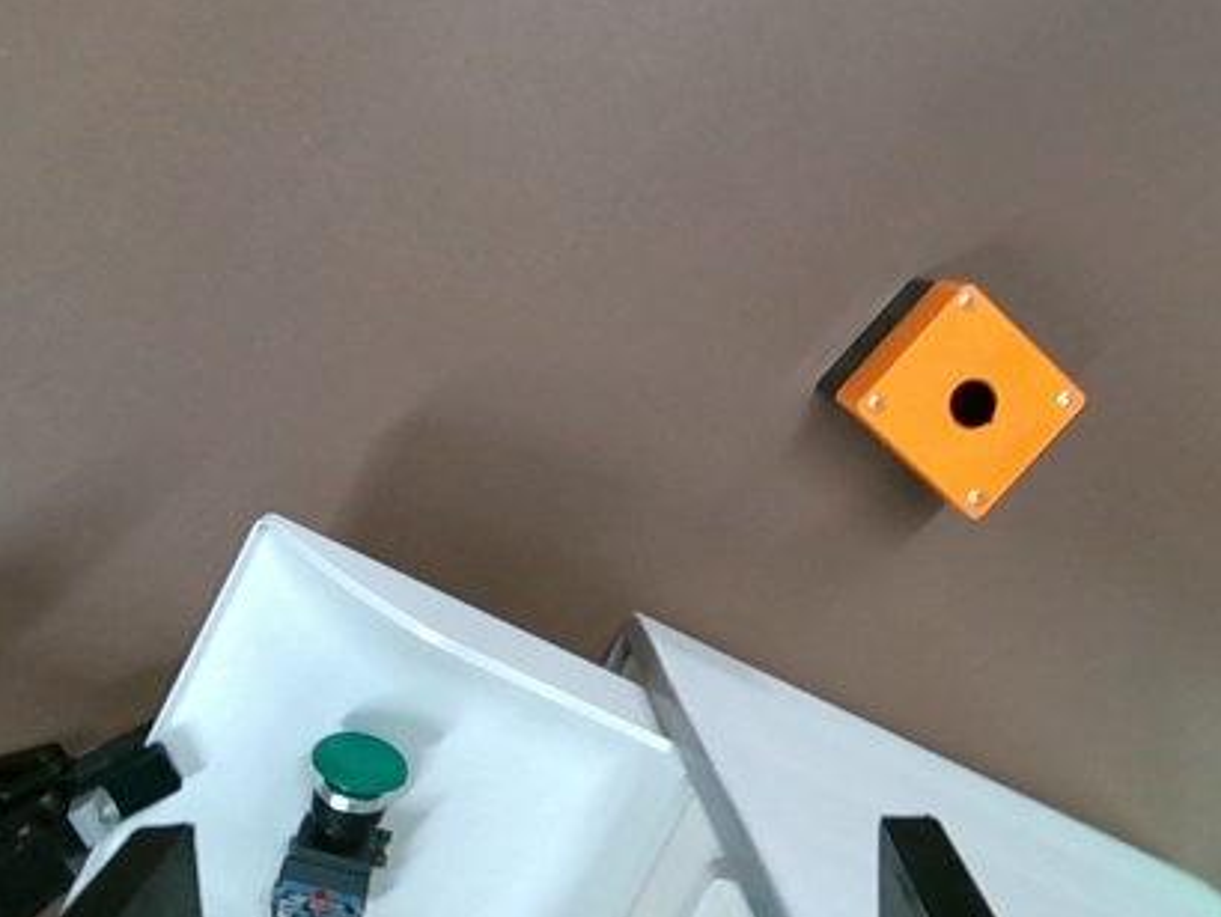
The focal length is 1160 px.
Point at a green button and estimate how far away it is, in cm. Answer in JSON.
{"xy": [358, 766], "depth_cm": 44.6}
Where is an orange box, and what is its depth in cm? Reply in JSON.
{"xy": [942, 379], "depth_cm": 48.7}
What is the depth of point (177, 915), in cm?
14.2
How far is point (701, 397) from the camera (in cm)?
54.0
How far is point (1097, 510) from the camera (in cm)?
57.5
